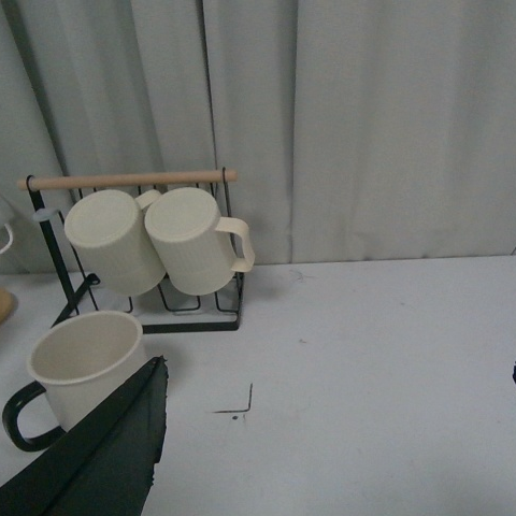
In gripper-forward terms, how far away is the small white mug at pixel x=103, y=225 from the tips?
Answer:
30.9 centimeters.
What about the cup at pixel x=91, y=352, within 70 centimeters of the jaw tips?
Answer:
Yes.
How far left/right must the TCP travel to sit in line with the small white mug at pixel x=103, y=225?
Answer:
Left by 19.4 centimeters.
